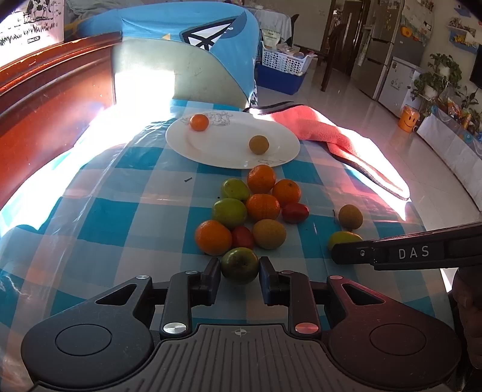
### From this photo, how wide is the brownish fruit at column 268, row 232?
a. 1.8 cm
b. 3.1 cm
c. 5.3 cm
b

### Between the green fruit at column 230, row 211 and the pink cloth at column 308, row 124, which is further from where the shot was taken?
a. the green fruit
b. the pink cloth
b

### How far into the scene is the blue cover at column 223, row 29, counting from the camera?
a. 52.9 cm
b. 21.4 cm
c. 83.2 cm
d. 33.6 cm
d

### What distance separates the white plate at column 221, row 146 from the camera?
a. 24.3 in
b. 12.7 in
b

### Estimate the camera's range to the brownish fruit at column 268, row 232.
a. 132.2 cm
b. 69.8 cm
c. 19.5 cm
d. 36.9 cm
c

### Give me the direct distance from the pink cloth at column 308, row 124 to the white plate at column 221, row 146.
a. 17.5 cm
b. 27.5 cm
a

